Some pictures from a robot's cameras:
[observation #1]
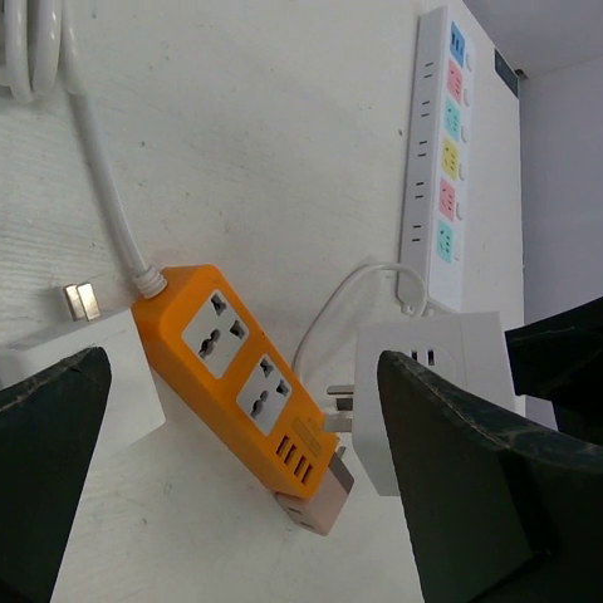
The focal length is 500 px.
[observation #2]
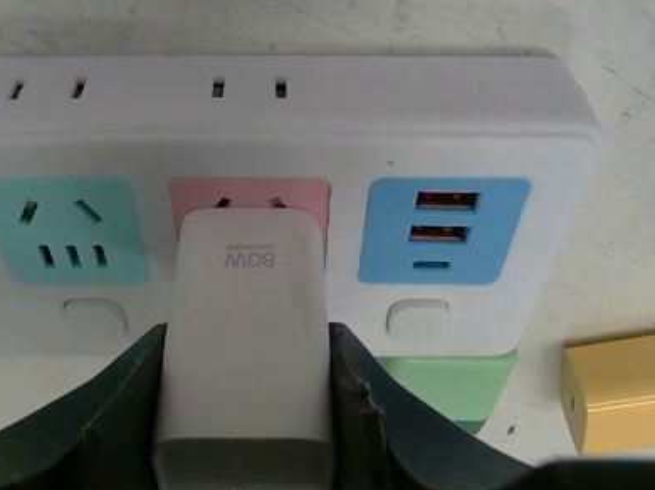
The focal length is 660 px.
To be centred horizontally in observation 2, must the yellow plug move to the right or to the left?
left
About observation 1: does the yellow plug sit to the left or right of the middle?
left
